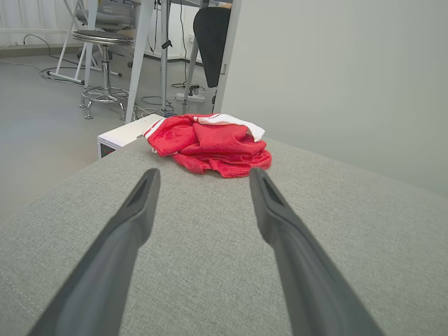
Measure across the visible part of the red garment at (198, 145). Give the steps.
Real size ≈ 19.5 cm
Opposite edges: (151, 145), (265, 145)
Size in the image = 265 − 151 = 114 px
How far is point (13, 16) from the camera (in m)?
2.229
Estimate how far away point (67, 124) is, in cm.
128.1
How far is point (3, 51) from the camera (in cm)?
226.7
